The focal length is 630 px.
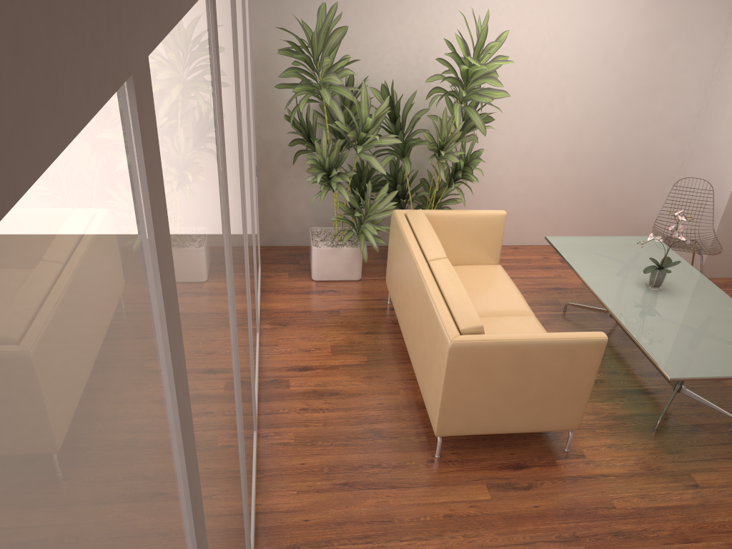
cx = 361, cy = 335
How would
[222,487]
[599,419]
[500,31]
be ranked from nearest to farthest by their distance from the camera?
[222,487] < [599,419] < [500,31]

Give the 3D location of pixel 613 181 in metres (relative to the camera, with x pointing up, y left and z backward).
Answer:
(1.44, -2.37, -5.92)

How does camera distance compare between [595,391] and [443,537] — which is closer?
[443,537]

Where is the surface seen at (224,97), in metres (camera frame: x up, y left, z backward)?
(0.70, 0.40, -1.85)

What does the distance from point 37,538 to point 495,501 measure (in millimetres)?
3213

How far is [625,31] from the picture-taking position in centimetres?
519

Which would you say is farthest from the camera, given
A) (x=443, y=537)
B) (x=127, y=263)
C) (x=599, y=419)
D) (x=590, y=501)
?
(x=599, y=419)

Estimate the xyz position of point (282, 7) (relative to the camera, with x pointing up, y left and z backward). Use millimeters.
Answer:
(2496, 597, -4798)

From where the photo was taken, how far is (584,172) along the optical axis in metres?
5.83

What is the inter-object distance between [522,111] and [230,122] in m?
4.00

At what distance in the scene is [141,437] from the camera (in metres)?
0.66

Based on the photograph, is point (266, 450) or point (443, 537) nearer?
point (443, 537)

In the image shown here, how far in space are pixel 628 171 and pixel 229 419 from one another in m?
5.29

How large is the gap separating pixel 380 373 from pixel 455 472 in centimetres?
98

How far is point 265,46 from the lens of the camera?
16.2 feet

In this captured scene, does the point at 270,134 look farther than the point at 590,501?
Yes

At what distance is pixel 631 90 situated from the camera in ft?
17.9

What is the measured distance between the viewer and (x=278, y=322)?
15.6ft

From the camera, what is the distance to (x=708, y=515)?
11.0 feet

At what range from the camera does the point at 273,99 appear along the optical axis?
515cm

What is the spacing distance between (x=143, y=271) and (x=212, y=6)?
1078 mm

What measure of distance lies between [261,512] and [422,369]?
4.12 ft

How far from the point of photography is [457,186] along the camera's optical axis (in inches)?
217
